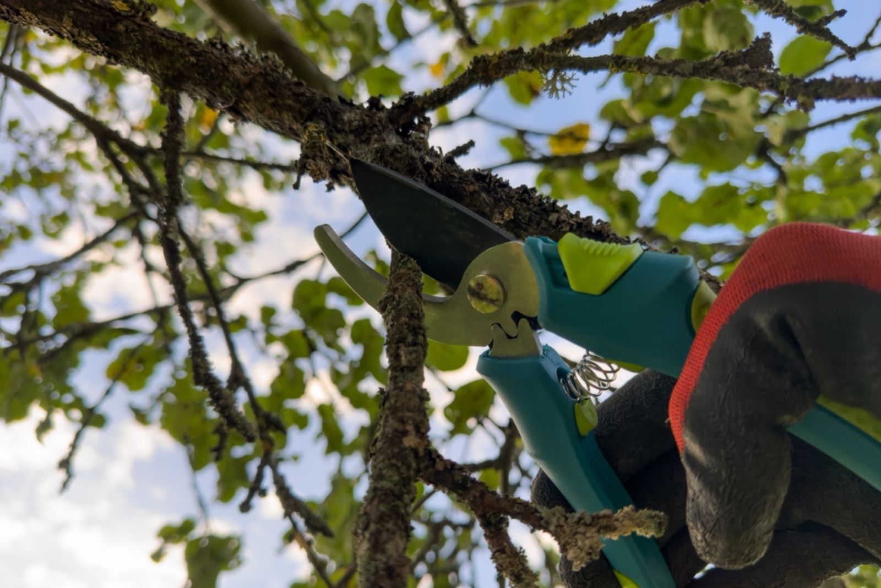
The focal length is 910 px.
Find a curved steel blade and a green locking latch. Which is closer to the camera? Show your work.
Curved steel blade: at (456, 305), depth ≈ 32.0 cm
Green locking latch: at (594, 262), depth ≈ 27.9 cm
Comparison: 27.9 < 32.0
Answer: green locking latch
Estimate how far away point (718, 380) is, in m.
0.26
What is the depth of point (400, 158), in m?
0.32
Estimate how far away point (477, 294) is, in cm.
31.2
